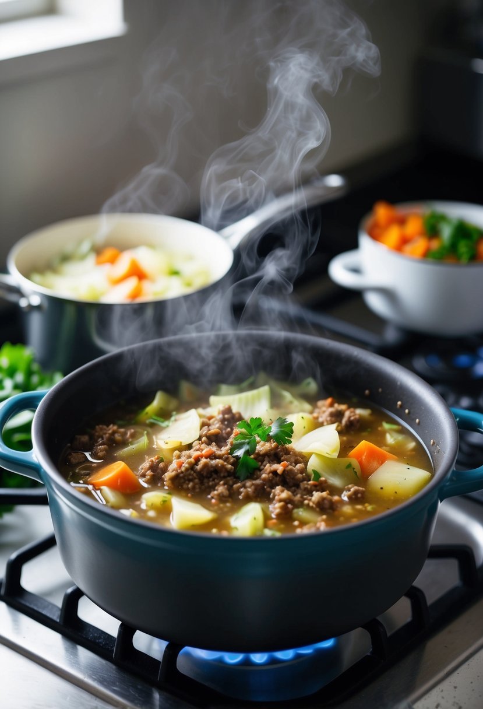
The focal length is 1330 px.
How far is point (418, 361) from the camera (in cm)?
114.4
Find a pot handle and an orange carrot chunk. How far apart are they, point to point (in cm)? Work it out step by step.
Pot handle: pixel (285, 207), depth ≈ 112.0 cm
Orange carrot chunk: pixel (115, 478), depth ≈ 81.4 cm
Gap across the image ≈ 22.9 cm
Depth gap = 112.0 - 81.4 = 30.6 cm
Straight-line distance = √(gap across the image² + depth gap²) = √(22.9² + 30.6²) = 38.2 cm
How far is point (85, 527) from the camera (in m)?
0.72
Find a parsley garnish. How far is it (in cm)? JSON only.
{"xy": [250, 441], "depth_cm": 80.9}
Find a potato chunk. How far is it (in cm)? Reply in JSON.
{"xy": [397, 480], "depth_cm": 81.6}
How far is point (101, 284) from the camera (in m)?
1.09
